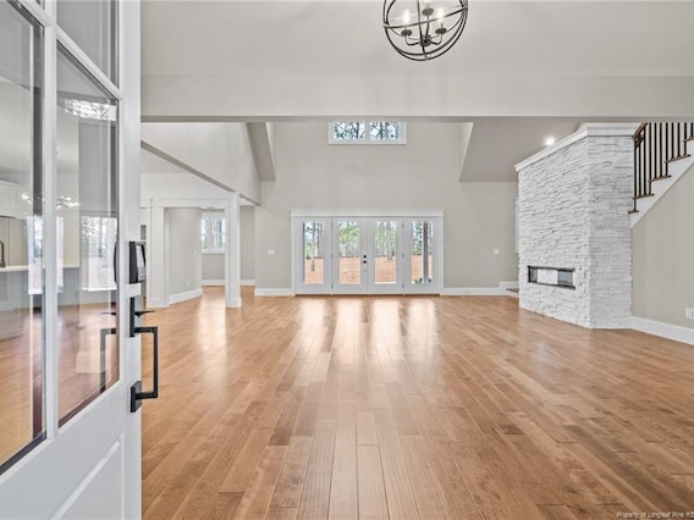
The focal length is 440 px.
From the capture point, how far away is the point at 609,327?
20.4 feet

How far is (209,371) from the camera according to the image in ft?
13.5

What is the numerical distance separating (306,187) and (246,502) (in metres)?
10.1

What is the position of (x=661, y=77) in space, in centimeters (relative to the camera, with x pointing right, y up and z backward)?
(292, 169, -403)

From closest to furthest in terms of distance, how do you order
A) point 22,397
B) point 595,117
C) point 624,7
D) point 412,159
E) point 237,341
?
point 22,397, point 624,7, point 595,117, point 237,341, point 412,159

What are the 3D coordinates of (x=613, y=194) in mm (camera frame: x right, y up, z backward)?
(3800, 929, -6208)

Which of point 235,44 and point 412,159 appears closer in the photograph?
point 235,44

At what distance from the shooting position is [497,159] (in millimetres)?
10499

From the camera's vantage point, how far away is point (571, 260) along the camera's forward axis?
6.75 metres

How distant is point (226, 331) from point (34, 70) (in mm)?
5826

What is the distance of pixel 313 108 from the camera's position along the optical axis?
164 inches

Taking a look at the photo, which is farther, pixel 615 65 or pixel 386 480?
pixel 615 65

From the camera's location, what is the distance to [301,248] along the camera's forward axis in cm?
1155

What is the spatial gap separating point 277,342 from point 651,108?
464 centimetres

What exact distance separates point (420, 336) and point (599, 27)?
3.86 metres

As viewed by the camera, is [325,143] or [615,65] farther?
[325,143]

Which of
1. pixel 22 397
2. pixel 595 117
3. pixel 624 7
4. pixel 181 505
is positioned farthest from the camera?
pixel 595 117

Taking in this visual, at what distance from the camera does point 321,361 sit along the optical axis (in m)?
4.46

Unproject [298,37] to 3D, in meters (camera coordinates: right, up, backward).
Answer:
(-0.40, 1.87, -3.72)

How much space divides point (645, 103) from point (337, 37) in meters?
2.90

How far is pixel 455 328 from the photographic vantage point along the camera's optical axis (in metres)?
6.42

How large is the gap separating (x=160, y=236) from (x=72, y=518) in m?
8.94

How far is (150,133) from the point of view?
16.7 feet
